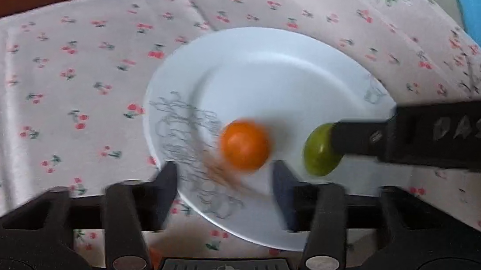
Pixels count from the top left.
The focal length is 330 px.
[request] Hey, how would you shift the white plate near 288,81 so it ends up where the small orange near 244,143 is? Use the camera's left/right, up/down and forward/back. A rough figure will do.
[reply] left by 41 millimetres, down by 40 millimetres, back by 75 millimetres
[request] Would the small orange near 244,143 turn out too wide for fingers spreading to 20 millimetres?
[reply] yes
